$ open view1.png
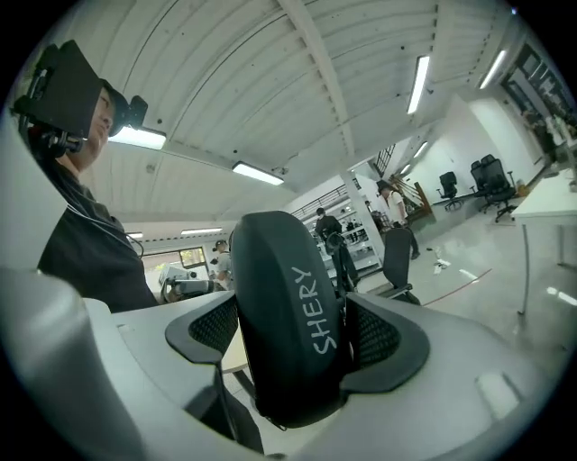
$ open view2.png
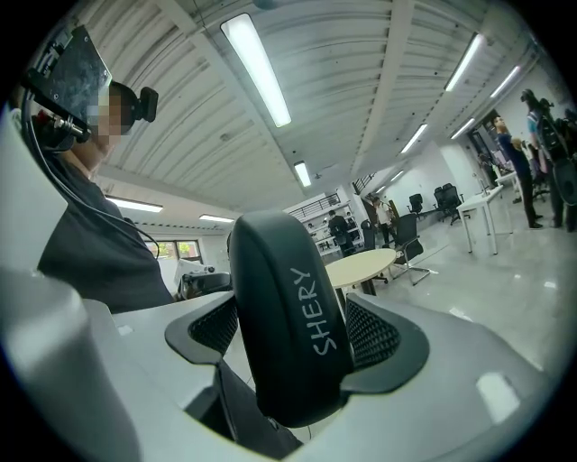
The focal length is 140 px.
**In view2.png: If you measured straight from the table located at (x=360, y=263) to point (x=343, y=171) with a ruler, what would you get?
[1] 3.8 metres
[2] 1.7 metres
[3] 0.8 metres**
1

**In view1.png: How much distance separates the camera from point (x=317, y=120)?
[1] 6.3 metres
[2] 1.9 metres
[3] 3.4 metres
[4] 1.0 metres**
2

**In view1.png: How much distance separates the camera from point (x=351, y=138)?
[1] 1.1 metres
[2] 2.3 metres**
2

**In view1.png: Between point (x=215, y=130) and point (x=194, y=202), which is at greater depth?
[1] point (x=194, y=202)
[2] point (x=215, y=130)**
1

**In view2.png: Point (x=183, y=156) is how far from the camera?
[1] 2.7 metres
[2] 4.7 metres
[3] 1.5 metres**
3

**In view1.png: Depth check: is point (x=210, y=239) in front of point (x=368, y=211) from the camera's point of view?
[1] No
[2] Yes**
1

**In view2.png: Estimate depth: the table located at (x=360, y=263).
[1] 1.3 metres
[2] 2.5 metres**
1

